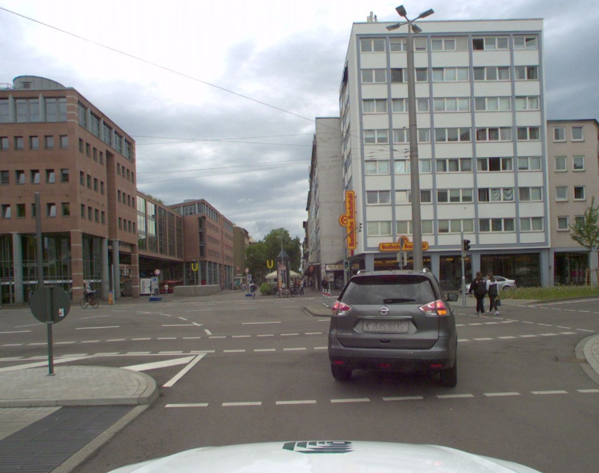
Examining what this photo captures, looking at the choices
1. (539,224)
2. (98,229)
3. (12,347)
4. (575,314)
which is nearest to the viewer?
(12,347)

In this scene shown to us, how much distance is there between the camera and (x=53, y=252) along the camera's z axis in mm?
42518

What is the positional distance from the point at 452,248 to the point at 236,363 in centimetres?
3437

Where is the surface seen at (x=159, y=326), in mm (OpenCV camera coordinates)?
(-5051, 3275, 15089)

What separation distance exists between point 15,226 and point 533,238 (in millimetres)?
48321

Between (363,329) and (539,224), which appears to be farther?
(539,224)

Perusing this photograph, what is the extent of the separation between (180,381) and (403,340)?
3539 millimetres

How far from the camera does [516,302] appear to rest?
2066 cm

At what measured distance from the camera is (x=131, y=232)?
53173 mm

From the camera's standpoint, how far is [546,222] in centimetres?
3871

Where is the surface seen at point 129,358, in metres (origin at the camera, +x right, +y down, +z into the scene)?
(-3.43, 2.45, 8.38)

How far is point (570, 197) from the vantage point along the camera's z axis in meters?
39.4

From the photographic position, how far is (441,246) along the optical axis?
3849cm

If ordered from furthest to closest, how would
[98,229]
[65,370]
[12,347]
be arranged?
[98,229], [12,347], [65,370]

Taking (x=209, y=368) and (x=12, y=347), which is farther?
(x=12, y=347)

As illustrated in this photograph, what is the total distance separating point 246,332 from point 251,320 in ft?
15.7

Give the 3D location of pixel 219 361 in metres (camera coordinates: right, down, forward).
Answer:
(-1.56, 2.42, 8.05)

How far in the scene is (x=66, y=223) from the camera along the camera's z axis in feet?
133

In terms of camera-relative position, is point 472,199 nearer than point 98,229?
Yes

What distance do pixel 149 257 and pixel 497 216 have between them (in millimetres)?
58212

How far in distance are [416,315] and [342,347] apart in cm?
108

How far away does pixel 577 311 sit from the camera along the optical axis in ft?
52.2

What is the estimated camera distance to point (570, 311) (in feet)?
52.5
